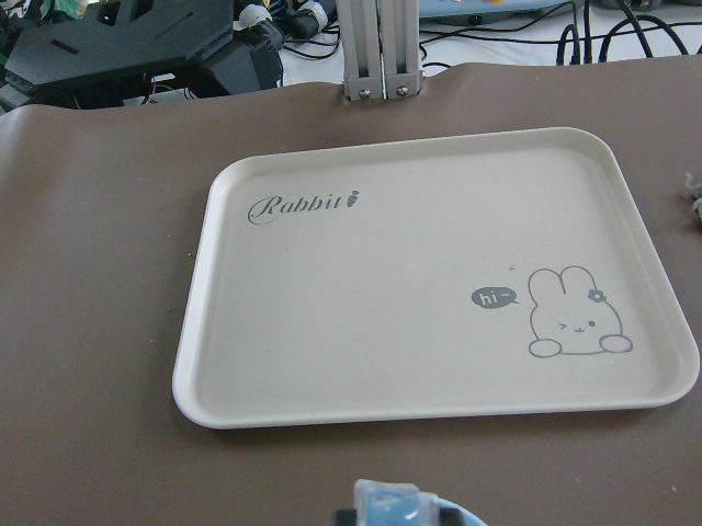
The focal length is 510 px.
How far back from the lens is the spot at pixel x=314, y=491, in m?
Approximately 0.277 meters.

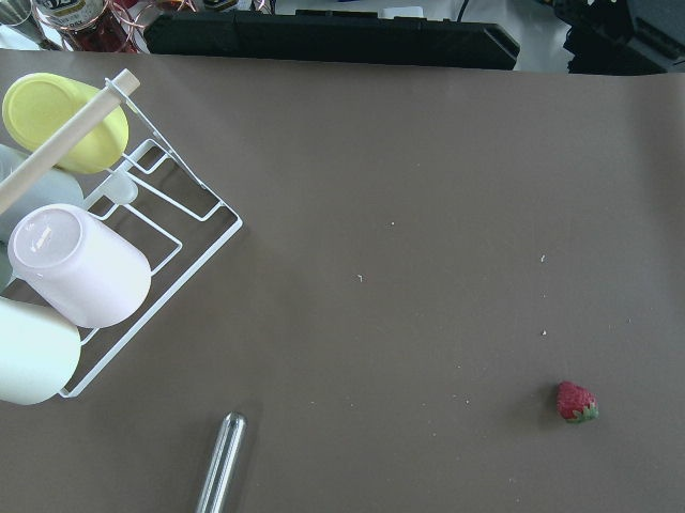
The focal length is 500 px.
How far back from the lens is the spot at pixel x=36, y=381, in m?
Approximately 0.357 meters.

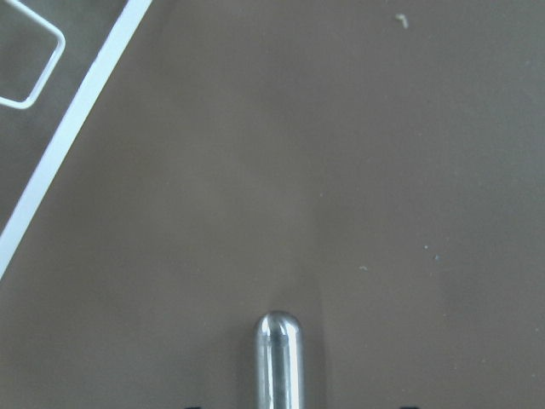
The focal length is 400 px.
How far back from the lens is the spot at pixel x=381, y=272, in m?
Approximately 0.225 meters.

